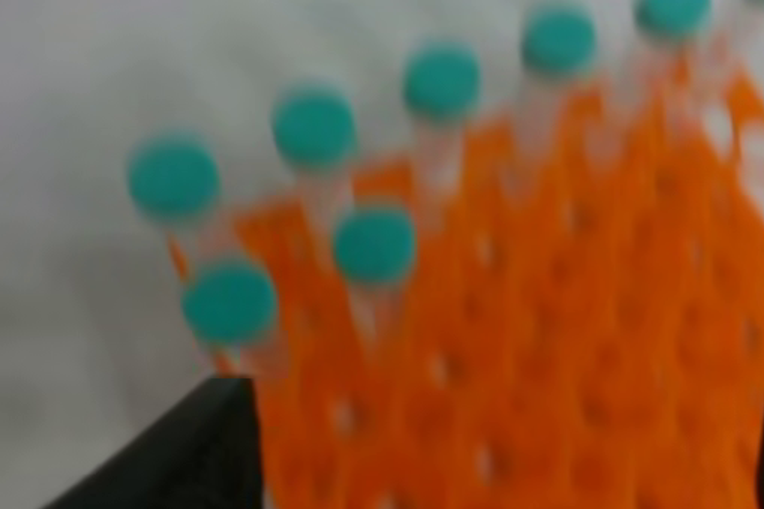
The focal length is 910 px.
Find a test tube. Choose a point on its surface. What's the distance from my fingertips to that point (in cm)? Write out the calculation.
Where the fingertips would meet: at (513, 437), depth: about 12.4 cm
Test tube: at (375, 240), depth: about 25.6 cm
Ahead = object depth - fingertip depth = 25.6 - 12.4 = 13.2 cm
Right of the fingertips: about -3.5 cm
Down from the fingertips: about -2.3 cm
Distance = sqrt(ahead^2 + right^2 + down^2) = sqrt(13.2^2 + (-3.5)^2 + (-2.3)^2) = 13.8 cm
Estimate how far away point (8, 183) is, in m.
0.332
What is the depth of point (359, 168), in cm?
34.8
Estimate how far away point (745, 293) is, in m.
0.332
